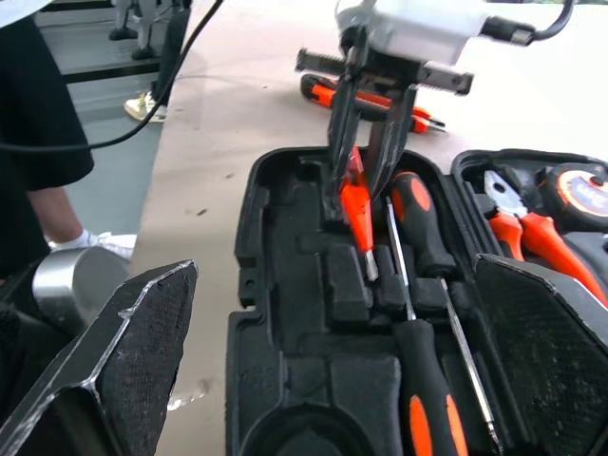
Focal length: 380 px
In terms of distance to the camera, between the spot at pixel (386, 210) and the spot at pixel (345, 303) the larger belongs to the spot at pixel (386, 210).
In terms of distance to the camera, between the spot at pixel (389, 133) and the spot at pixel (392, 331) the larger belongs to the spot at pixel (389, 133).
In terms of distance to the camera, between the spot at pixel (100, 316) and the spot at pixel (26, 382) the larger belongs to the spot at pixel (26, 382).
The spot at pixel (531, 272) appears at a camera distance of 0.077 meters.
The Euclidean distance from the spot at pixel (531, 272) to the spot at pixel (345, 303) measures 0.131 meters.
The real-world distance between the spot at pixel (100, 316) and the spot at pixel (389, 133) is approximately 0.206 meters.
